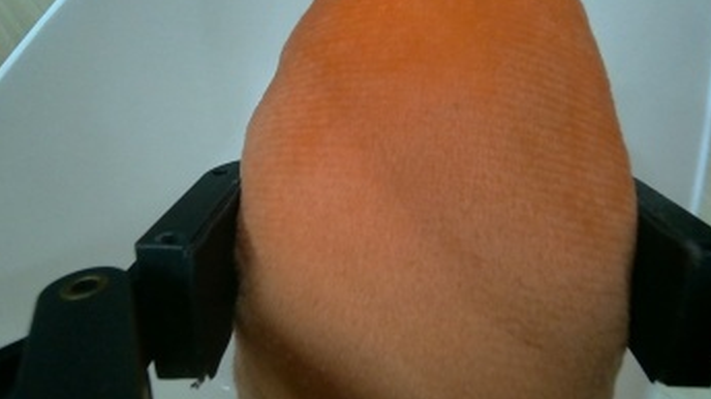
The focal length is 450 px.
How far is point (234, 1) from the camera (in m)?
0.22
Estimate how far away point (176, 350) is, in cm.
6.8
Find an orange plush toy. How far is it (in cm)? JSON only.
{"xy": [439, 176], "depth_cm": 6.6}
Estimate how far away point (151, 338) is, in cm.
6.8
